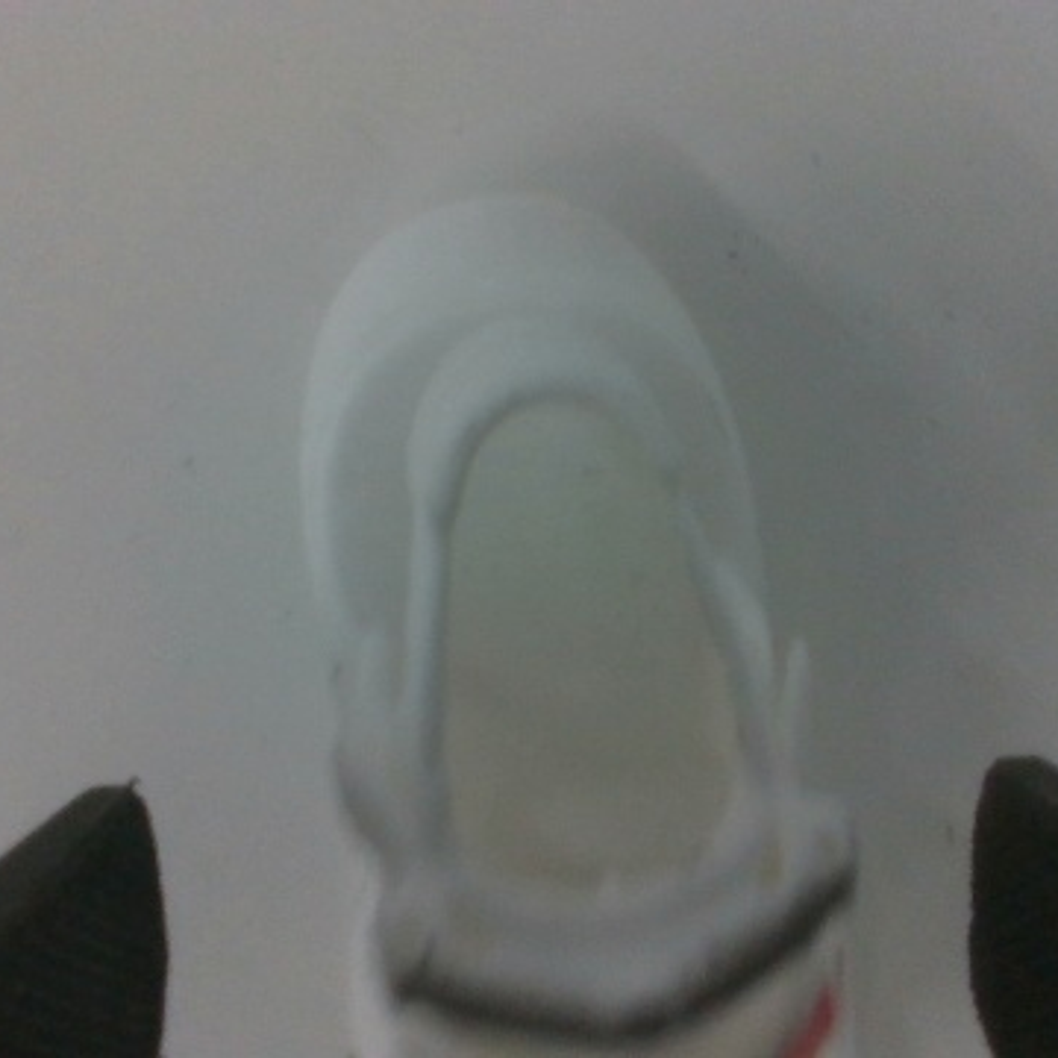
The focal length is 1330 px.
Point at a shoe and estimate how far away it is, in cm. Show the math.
Position in the image: (556, 648)
Opposite edges: (335, 659), (765, 615)
Apparent span = √((765 - 335)² + (659 - 615)²) = 432 px
Physical span ≈ 5.5 cm
Depth = focal length · physical span / apparent span = 1330 · 5.5 / 432 = 16.9 cm
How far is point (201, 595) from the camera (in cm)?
16.5
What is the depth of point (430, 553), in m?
0.16
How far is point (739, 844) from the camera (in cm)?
16.7
